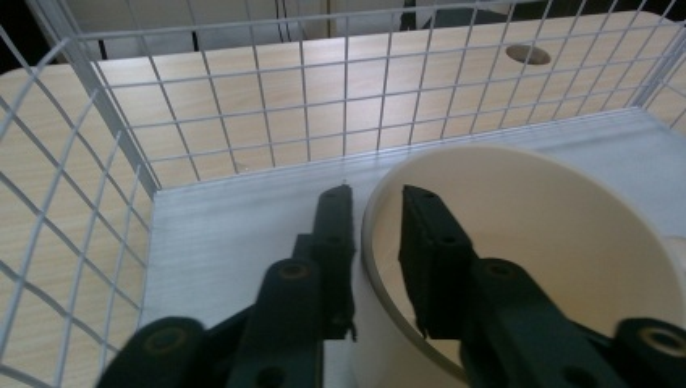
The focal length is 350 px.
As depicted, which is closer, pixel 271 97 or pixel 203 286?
pixel 203 286

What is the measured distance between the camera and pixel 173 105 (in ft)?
1.04

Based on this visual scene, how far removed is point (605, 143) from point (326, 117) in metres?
0.22

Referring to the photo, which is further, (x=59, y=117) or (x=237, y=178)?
(x=59, y=117)

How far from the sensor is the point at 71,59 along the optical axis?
16.0cm

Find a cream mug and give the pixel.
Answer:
(558,243)

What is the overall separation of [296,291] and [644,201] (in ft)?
0.88

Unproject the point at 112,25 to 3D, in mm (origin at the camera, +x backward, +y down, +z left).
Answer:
(-1513, -737, 1004)

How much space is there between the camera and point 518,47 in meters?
0.42

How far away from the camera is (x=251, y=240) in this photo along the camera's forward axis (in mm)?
202

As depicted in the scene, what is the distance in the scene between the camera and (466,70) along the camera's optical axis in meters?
0.37

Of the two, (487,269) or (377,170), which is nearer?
(487,269)

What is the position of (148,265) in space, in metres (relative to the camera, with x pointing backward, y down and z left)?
(-0.189, 0.039, 0.106)

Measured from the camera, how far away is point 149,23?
1583 mm

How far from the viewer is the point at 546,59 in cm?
39.7

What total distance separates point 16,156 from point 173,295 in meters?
0.20

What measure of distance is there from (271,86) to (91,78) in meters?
0.19

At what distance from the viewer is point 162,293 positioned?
17.9cm

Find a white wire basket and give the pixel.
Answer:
[243, 104]
